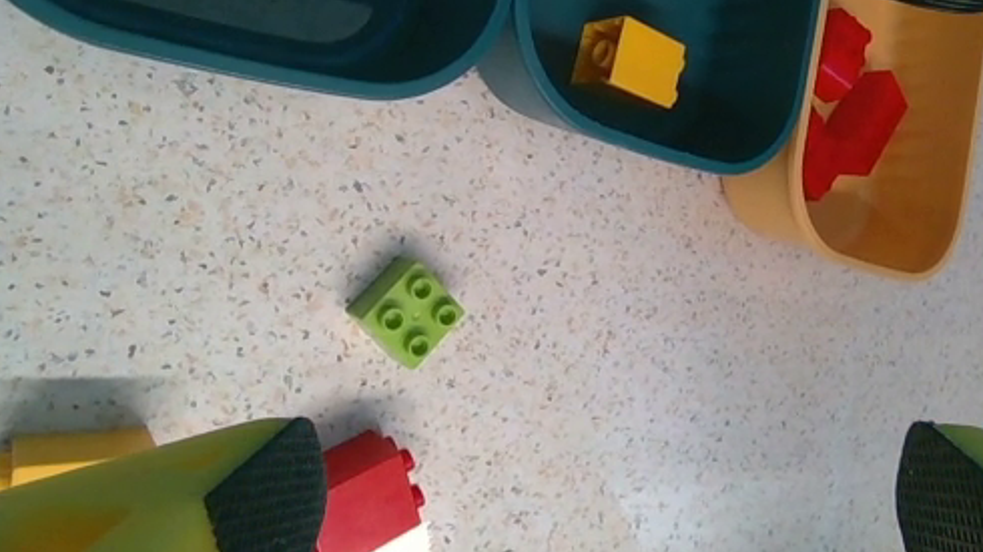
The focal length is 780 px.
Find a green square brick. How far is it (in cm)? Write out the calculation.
Location: (410, 310)
Opposite edges: (376, 278), (439, 342)
Apparent size = sqrt((439 - 376)**2 + (342 - 278)**2) = 90 px
Physical size ~ 3.6 cm
Depth = focal length * physical size / apparent size = 780 * 3.6 / 90 = 31.2 cm
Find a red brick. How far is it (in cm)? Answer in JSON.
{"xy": [366, 502], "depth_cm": 28.7}
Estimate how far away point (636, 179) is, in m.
0.40
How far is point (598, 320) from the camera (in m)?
0.39
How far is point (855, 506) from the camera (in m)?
0.53
